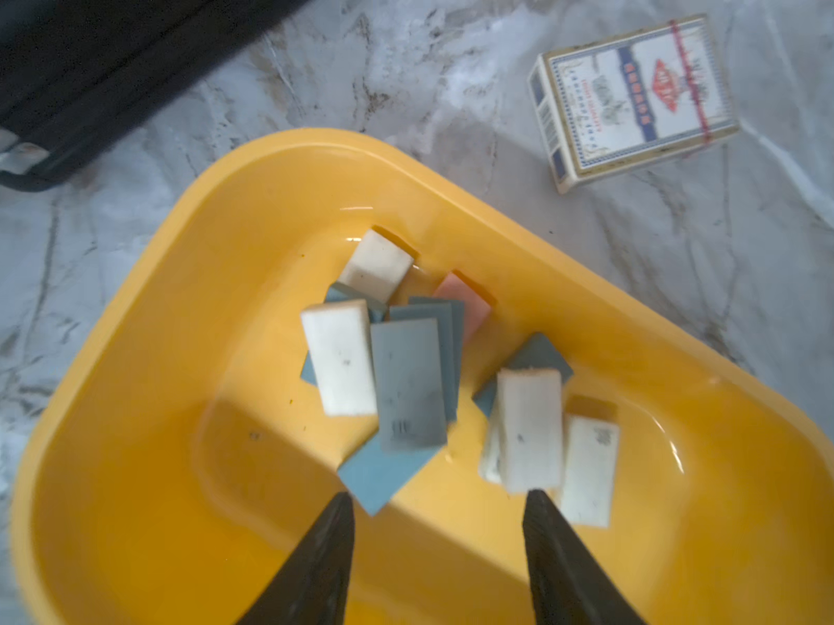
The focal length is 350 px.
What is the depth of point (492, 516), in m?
0.165
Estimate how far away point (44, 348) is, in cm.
15.9
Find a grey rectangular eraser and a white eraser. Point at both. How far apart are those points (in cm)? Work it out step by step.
Grey rectangular eraser: at (404, 341), depth ~ 12.7 cm
White eraser: at (335, 324), depth ~ 13.3 cm
Difference in the image plane ~ 2.7 cm
Depth difference = 13.3 - 12.7 = 0.6 cm
Total distance = sqrt(difference in the image plane**2 + depth difference**2) = sqrt(2.7**2 + 0.6**2) = 2.8 cm
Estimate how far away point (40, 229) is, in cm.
16.2
